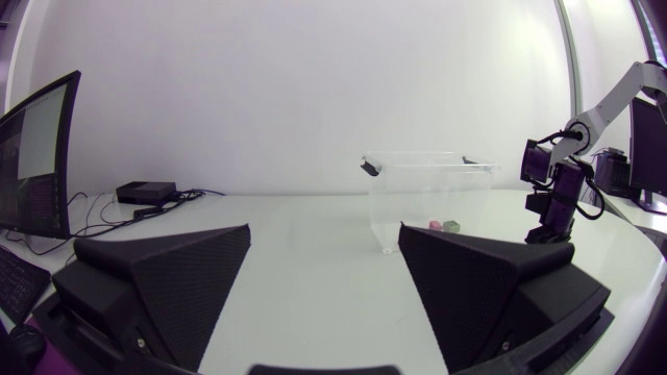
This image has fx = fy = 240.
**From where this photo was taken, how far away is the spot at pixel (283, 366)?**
19.3 centimeters

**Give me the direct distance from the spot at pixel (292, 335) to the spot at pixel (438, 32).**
94.4 centimeters

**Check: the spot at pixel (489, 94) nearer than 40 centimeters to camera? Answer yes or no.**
no

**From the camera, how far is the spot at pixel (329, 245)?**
47.7 centimeters

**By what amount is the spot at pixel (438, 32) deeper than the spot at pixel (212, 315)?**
61.1 centimeters

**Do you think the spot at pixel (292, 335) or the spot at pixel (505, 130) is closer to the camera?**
the spot at pixel (292, 335)

